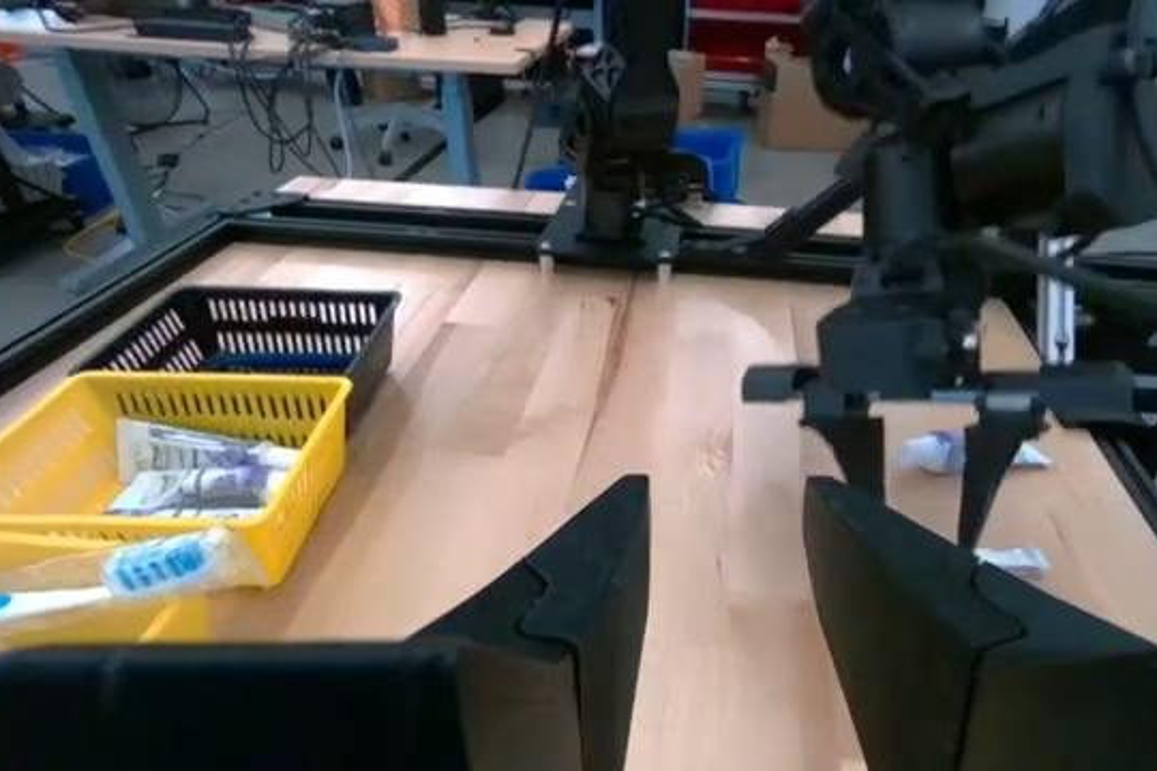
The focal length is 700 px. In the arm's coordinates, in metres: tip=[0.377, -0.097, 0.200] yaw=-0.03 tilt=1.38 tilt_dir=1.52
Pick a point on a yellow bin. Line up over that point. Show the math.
Yellow bin: pixel (50, 485)
Where the gripper would land: below the image
Offset right in the image: about -0.319 m
Offset up in the image: about 0.197 m
Image right, in the arm's axes = (cos(yaw), sin(yaw)) = (cos(-0.03), sin(-0.03)) = (1.000, -0.030)
Image up, in the arm's axes = (-sin(yaw), cos(yaw)) = (0.030, 1.000)
Move = offset right * image right + offset up * image up = -0.319 * (1.000, -0.030) + 0.197 * (0.030, 1.000) = (-0.313, 0.207) m
New position = tip + move = (0.377, -0.097) + (-0.313, 0.207) = (0.064, 0.110) m
Length of the move = sqrt((-0.313)^2 + 0.207^2) = 0.375 m
Lined up before moving (within 0.02 m)? 0.375 >= 0.02, so no
